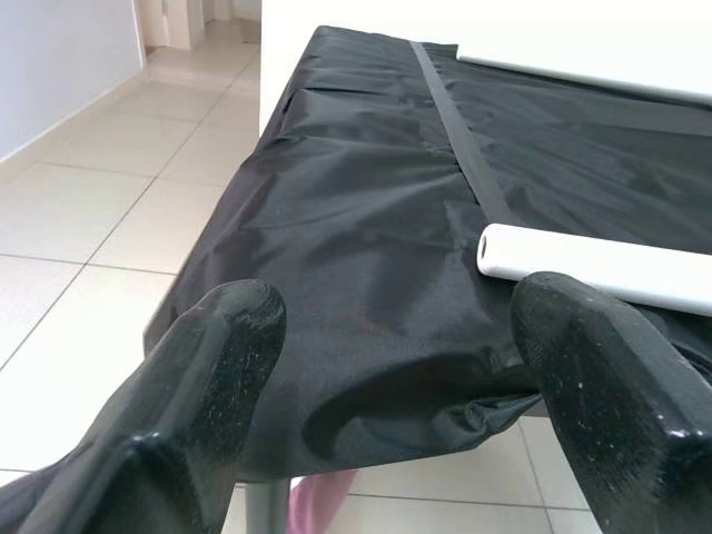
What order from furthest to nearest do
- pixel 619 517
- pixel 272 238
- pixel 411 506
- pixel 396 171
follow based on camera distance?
pixel 411 506 > pixel 396 171 > pixel 272 238 > pixel 619 517

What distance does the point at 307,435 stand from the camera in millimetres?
157

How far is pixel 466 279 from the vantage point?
199 mm

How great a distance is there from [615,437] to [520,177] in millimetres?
243

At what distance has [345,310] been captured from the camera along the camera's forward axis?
7.09 inches

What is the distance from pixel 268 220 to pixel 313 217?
0.072 ft

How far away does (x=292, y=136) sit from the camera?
11.52 inches

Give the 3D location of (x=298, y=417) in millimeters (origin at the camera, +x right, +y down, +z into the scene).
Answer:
(-22, 52, 156)

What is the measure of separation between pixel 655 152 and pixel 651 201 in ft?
0.38

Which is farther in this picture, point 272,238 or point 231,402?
point 272,238

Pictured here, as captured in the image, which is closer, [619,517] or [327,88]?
[619,517]

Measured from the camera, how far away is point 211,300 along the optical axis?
0.275 feet

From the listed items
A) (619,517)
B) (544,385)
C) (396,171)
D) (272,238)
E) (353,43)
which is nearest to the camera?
(619,517)

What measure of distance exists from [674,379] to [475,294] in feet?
0.43

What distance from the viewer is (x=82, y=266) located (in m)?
1.10

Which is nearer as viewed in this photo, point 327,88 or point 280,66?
point 327,88

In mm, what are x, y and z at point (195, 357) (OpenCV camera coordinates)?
(-24, 13, 66)

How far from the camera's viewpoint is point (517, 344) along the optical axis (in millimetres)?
103

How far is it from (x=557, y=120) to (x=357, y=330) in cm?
33.5

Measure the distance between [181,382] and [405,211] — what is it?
0.613 feet

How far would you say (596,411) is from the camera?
2.78 inches

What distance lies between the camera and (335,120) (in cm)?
31.9

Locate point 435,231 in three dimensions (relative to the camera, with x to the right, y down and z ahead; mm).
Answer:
(37, -18, 226)
